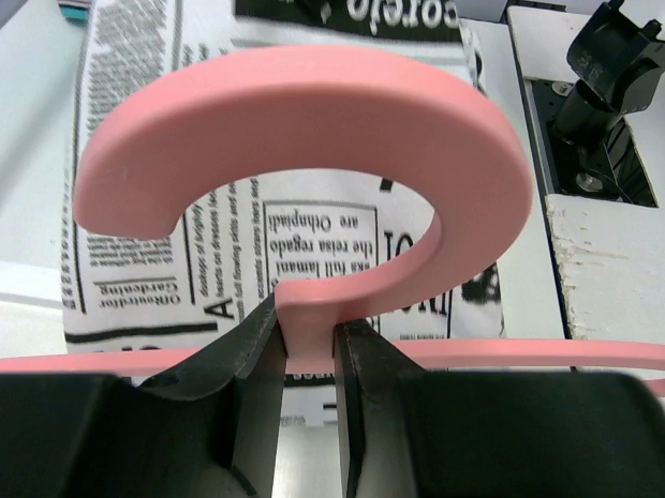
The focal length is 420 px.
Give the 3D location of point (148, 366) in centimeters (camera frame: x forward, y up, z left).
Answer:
(13.4, -3.8, 6.0)

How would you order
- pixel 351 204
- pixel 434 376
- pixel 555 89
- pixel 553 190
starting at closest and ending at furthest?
pixel 434 376, pixel 351 204, pixel 553 190, pixel 555 89

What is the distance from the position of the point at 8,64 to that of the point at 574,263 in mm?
699

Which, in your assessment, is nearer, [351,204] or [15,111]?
[351,204]

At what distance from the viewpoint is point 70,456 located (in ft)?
0.095

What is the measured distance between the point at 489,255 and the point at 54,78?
0.602 metres

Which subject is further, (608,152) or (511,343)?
(608,152)

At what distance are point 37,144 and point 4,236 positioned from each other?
4.80 inches

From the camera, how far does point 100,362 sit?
0.138 metres

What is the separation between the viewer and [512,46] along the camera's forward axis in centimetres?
60.8

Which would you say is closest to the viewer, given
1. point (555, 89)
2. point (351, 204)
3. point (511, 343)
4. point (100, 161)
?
point (100, 161)

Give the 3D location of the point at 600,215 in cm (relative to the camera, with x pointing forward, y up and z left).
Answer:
(45.1, 3.6, -28.8)

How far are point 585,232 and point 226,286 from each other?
1.311ft

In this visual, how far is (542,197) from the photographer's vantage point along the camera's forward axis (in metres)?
0.459

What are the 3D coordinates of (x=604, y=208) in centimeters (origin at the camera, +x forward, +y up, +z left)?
(45.7, 4.4, -29.7)

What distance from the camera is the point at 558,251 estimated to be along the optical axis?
1.386ft

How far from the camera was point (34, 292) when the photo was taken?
1.122ft

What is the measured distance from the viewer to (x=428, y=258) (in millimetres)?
89

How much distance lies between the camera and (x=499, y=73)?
571mm

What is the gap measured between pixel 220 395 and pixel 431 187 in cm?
4.7

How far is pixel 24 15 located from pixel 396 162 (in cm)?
73.8

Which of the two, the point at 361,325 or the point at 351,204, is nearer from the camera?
the point at 361,325

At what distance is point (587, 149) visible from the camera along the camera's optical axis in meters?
0.496
